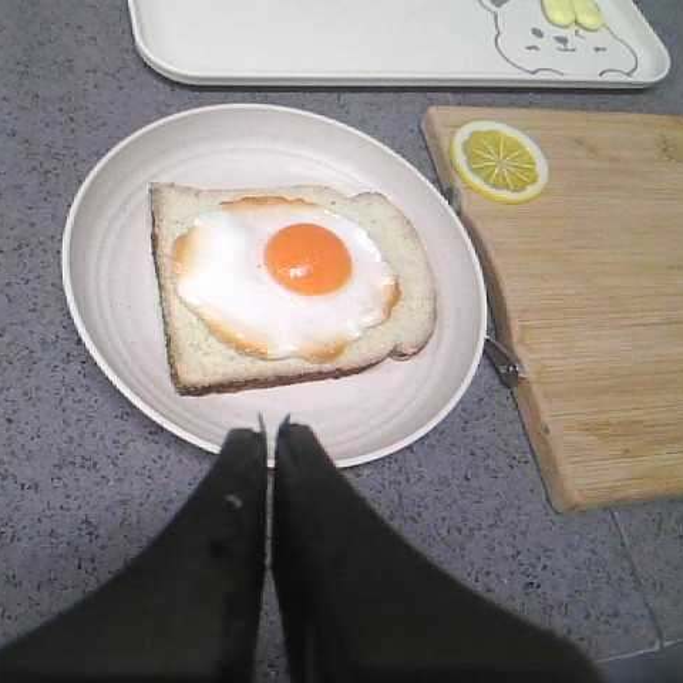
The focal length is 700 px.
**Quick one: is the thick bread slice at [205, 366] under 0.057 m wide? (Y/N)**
N

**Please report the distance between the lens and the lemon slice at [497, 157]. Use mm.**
Roughly 406 mm.

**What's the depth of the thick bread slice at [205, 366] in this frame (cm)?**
29.9 cm or so.

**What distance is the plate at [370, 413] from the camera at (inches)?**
Looks like 12.4 in.

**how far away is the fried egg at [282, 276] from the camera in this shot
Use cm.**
That's 32.0 cm.

